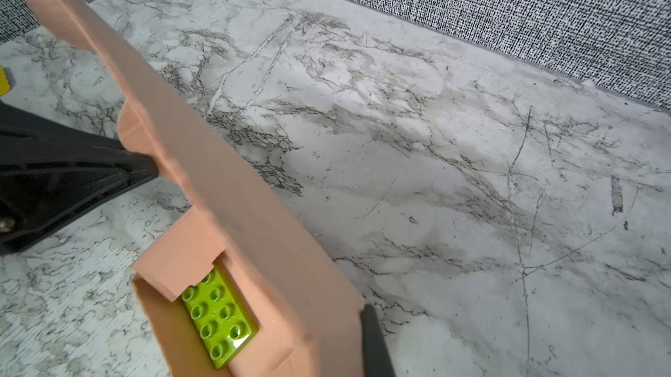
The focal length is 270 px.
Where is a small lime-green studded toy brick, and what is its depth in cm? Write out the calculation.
Position in the image: (226, 327)
Endpoints: (196, 285), (239, 350)
Apparent span = sqrt((239 - 196)**2 + (350 - 285)**2) = 78 px
Physical span ~ 5.5 cm
Distance = focal length * physical span / apparent span = 270 * 5.5 / 78 = 19.0 cm
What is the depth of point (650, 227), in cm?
24.6
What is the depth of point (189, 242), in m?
0.197
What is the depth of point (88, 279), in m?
0.230
